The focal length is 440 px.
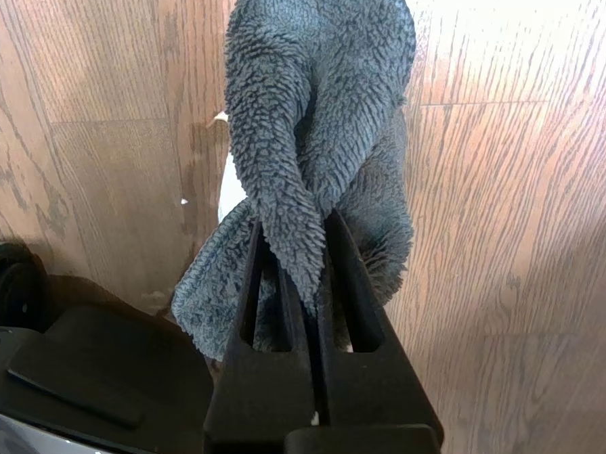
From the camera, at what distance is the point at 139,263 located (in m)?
0.524

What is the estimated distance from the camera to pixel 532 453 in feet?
2.523

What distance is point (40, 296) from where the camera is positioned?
0.518 meters

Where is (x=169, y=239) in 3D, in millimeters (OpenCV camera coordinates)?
(-162, 14, 510)

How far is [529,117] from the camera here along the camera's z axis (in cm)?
47.1

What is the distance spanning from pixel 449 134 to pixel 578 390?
484mm

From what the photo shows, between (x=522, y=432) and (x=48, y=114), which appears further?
(x=522, y=432)

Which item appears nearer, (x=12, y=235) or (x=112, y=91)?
(x=112, y=91)

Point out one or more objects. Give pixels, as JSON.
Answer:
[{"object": "small soft cloth", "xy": [315, 121]}]

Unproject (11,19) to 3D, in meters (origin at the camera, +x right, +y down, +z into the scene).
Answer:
(-0.275, -0.196, 0.382)

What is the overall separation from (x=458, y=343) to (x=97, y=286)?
493mm

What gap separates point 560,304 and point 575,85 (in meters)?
0.292

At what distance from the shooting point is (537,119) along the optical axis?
0.473 meters

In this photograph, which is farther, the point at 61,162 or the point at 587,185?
the point at 587,185

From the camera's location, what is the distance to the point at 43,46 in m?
0.396

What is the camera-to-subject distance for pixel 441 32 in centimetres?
42.2

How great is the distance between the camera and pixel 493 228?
1.759 ft

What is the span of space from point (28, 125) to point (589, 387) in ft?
2.746
